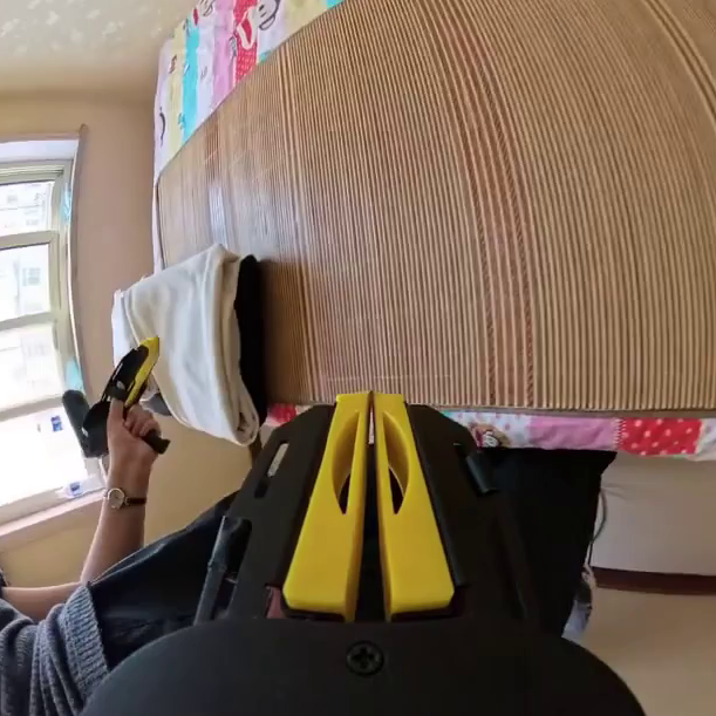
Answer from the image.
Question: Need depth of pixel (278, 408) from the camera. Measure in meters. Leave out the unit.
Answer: 0.751

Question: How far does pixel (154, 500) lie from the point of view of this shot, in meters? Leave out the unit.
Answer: 1.562

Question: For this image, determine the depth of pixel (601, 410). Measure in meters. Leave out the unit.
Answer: 0.349

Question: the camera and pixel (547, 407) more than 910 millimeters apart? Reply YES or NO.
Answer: NO

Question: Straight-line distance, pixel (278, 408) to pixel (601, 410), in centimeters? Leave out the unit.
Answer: 64.5

